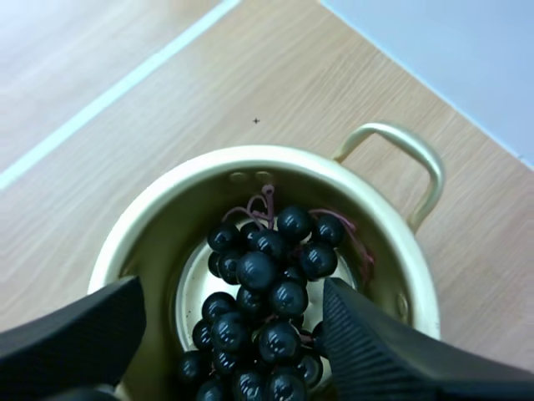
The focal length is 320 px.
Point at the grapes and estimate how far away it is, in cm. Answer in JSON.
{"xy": [267, 276], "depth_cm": 15.0}
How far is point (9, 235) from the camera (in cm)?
24.5
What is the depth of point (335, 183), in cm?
16.0
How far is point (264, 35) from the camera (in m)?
0.276
